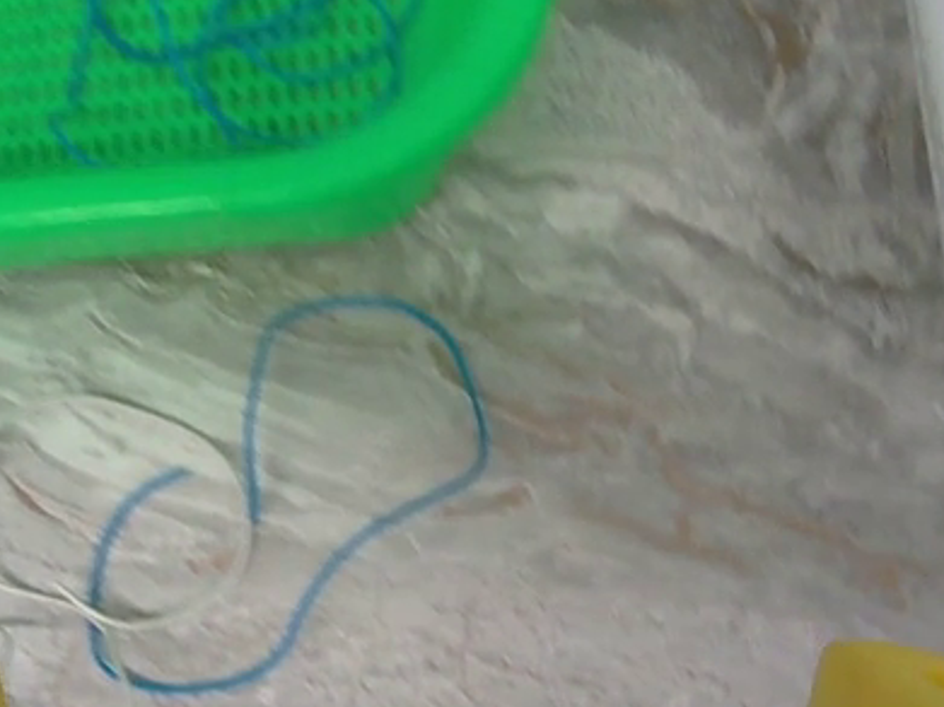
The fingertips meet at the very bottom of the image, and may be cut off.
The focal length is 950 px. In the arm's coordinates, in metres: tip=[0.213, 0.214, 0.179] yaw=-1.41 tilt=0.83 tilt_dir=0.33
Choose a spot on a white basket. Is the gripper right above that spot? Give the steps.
White basket: pixel (940, 25)
Going straight down, the gripper lands at: (523, 698)
Gap right in the image ≈ 0.090 m
Gap up in the image ≈ 0.114 m
Image right, in the arm's axes = (cos(yaw), sin(yaw)) = (cos(-1.41), sin(-1.41)) = (0.160, -0.987)
Image up, in the arm's axes = (-sin(yaw), cos(yaw)) = (0.987, 0.160)
Move = gap right × image right + gap up × image up = 0.090 × (0.160, -0.987) + 0.114 × (0.987, 0.160) = (0.127, -0.071) m
Goal = tip + move = (0.213, 0.214) + (0.127, -0.071) = (0.340, 0.143) m
Length of the move = √(0.127² + (-0.071)²) = 0.145 m
Lined up (within 0.02 m)? 0.145 ≥ 0.02, so no
